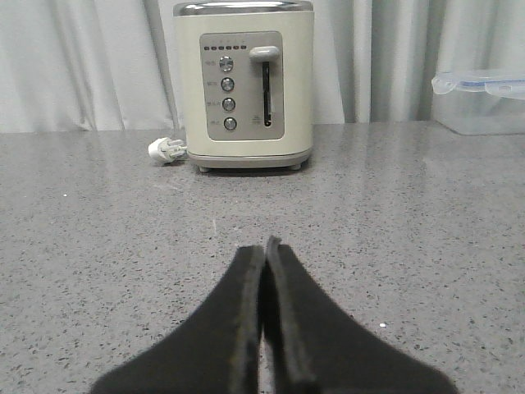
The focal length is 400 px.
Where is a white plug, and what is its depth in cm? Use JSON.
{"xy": [165, 149], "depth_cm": 49.6}
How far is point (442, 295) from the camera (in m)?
0.251
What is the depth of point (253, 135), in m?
0.433
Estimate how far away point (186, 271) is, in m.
0.286
